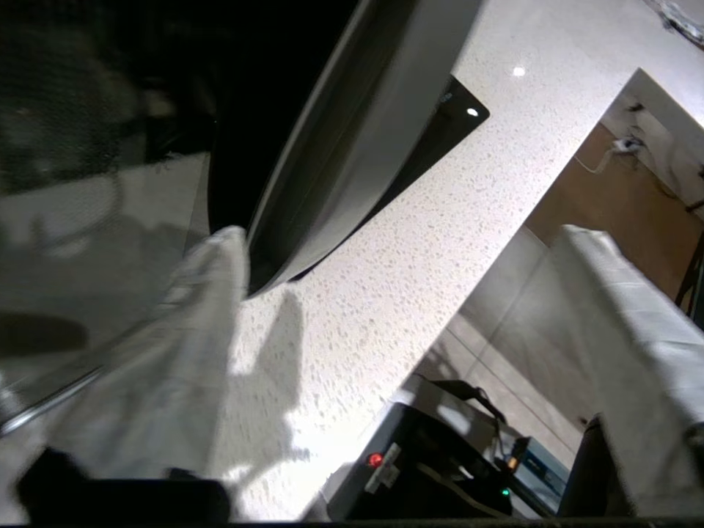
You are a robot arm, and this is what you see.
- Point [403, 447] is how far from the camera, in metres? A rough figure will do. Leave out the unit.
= 0.95
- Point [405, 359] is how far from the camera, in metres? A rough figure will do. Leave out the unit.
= 0.34
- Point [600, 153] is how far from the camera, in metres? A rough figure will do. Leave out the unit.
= 1.93
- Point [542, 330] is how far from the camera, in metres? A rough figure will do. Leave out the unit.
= 1.46
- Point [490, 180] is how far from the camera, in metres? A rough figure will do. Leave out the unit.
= 0.45
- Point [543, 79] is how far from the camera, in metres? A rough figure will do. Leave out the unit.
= 0.57
